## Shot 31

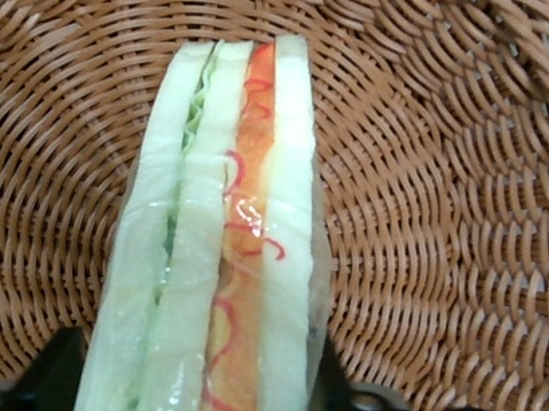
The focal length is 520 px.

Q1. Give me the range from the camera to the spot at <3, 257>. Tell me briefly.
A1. The scene depth at the spot at <3, 257> is 201 millimeters.

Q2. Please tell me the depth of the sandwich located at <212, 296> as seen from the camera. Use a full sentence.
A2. The scene depth at the sandwich located at <212, 296> is 123 millimeters.

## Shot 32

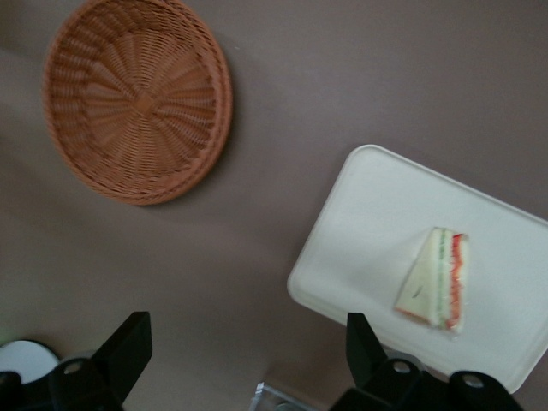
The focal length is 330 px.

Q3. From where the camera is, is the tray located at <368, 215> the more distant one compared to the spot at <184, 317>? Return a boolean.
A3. false

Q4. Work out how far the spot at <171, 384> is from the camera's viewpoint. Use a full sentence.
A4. In this image, the depth of the spot at <171, 384> is roughly 591 millimeters.

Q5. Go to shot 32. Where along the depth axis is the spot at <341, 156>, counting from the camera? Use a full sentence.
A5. Measured from the camera, the spot at <341, 156> is 486 millimeters away.

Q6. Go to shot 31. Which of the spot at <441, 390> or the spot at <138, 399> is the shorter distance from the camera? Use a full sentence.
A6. In the comparison between the spot at <441, 390> and the spot at <138, 399>, the closer to the camera is the spot at <138, 399>.

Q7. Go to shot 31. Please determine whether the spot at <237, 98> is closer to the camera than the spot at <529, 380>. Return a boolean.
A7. true

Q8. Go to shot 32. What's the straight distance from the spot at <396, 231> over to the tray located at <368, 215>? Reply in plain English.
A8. Straight-line distance, the spot at <396, 231> to the tray located at <368, 215>: 48 millimeters.

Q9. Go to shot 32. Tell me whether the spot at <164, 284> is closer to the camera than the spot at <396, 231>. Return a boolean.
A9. false

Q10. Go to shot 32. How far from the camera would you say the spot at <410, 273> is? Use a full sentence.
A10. Looking through the camera, the spot at <410, 273> is about 495 millimeters away.

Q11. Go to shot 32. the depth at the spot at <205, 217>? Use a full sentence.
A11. The spot at <205, 217> has a depth from the camera of 533 millimeters.

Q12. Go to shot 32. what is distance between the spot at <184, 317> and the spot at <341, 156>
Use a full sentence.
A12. The actual distance between the spot at <184, 317> and the spot at <341, 156> is close to 372 millimeters.

